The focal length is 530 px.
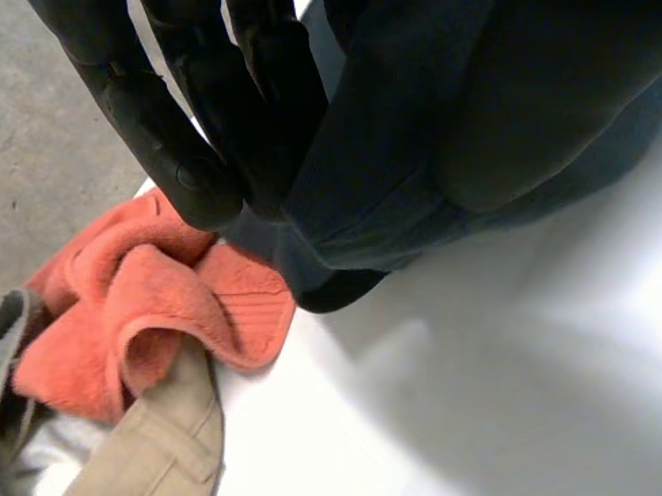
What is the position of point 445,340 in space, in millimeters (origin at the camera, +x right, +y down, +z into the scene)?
(52, 42, 244)

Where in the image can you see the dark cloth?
(376, 171)

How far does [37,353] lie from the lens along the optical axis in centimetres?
34.2

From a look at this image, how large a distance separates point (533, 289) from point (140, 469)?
211 mm

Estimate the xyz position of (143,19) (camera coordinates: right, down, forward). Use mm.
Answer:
(-221, -269, 616)

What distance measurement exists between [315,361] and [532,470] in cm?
12.0

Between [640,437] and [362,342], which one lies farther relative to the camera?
[362,342]

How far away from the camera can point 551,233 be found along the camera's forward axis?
24.4 cm

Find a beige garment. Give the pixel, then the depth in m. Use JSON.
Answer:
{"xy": [133, 470], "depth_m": 0.271}

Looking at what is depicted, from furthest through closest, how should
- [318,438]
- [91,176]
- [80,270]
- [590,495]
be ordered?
[91,176], [80,270], [318,438], [590,495]

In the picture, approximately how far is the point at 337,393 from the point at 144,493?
0.353 ft

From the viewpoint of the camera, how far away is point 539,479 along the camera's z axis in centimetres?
19.3

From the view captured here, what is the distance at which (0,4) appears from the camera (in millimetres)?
541

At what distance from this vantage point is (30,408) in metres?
0.340

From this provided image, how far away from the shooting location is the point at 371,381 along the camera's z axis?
0.834ft

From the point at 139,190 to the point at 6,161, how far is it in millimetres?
145

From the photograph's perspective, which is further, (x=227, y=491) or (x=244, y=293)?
(x=244, y=293)

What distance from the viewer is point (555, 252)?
238 mm

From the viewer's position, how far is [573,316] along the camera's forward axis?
219 mm
